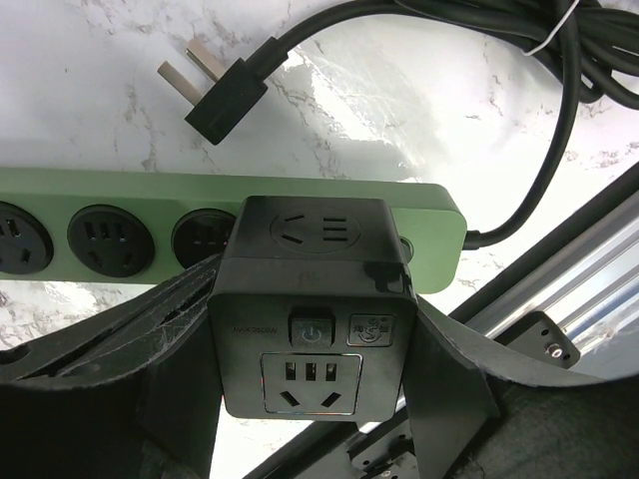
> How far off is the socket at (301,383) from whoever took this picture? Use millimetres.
123 millimetres
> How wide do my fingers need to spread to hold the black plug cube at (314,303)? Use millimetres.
57 millimetres
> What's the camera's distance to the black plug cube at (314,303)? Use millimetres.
107 millimetres
